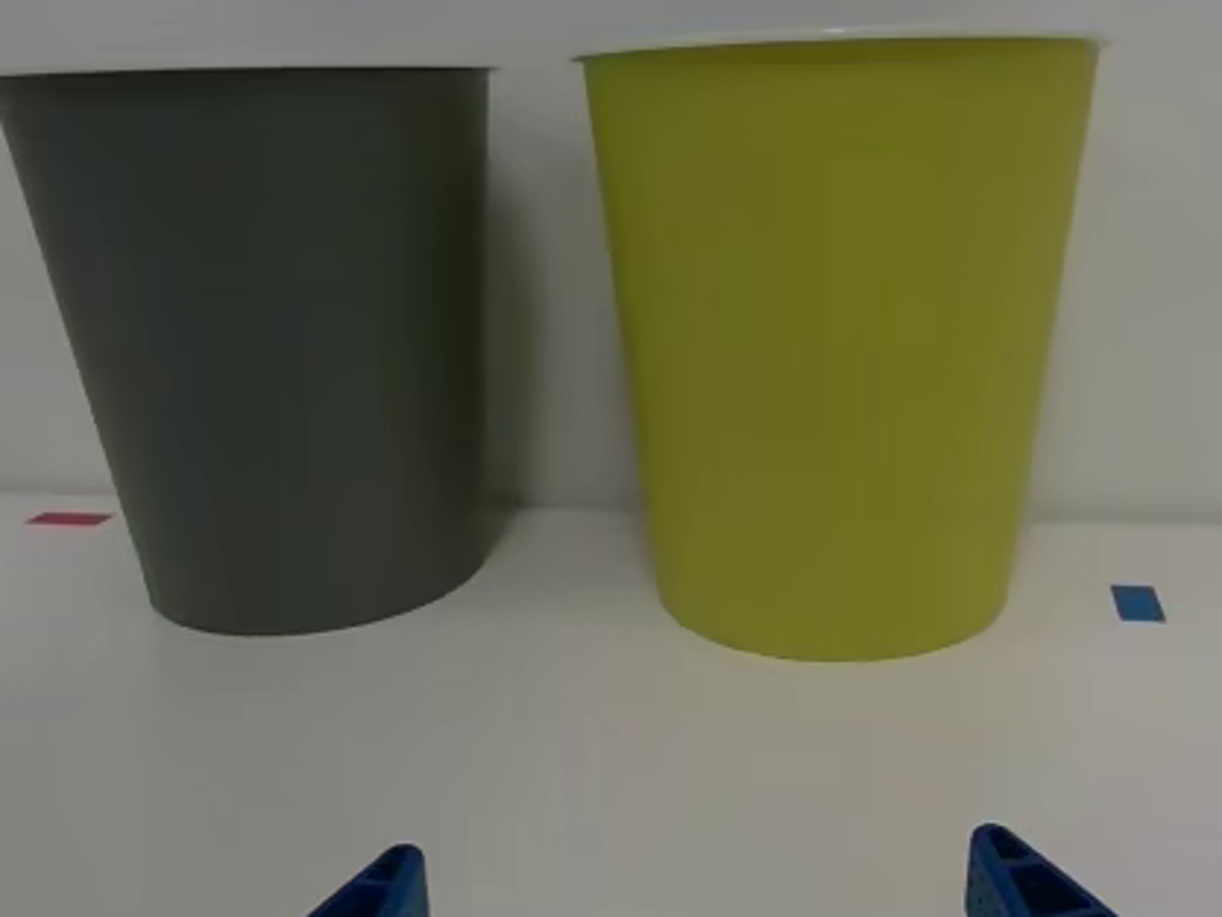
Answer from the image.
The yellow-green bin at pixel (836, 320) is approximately 167 millimetres in width.
